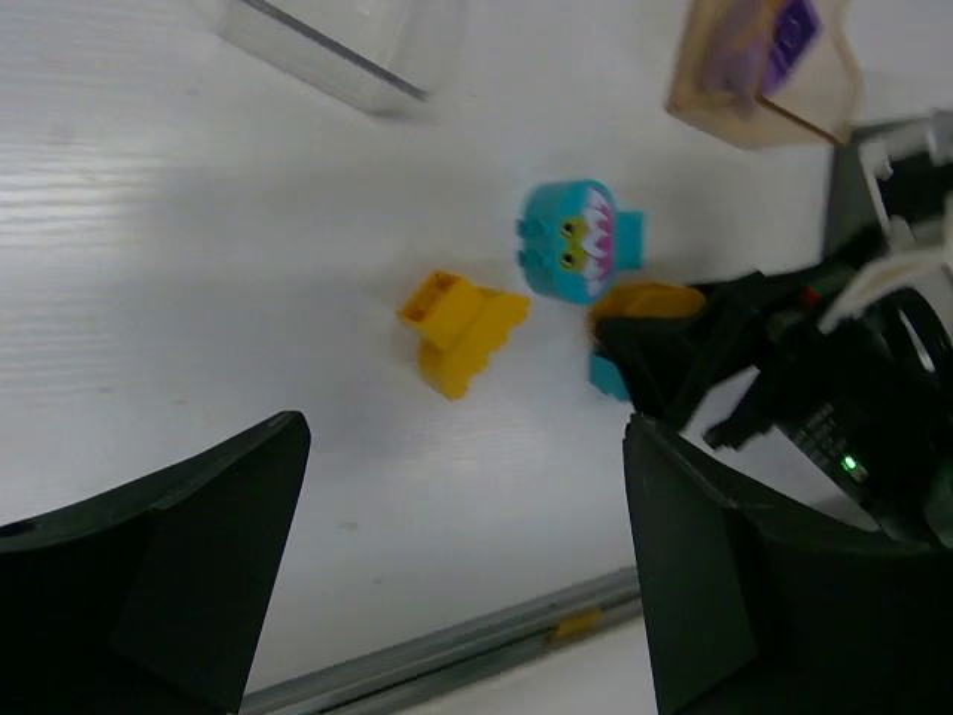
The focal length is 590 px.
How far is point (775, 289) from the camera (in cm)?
22.2
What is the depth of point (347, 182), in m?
0.268
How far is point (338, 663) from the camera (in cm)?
32.5
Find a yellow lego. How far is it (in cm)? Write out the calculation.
Pixel: (462, 319)
Opposite edges: (415, 292), (491, 352)
Apparent span = √((491 - 415)² + (352 - 292)²) = 97 px
True span ≈ 4.8 cm
Distance from the camera = focal length · true span / apparent span = 590 · 4.8 / 97 = 29.2 cm
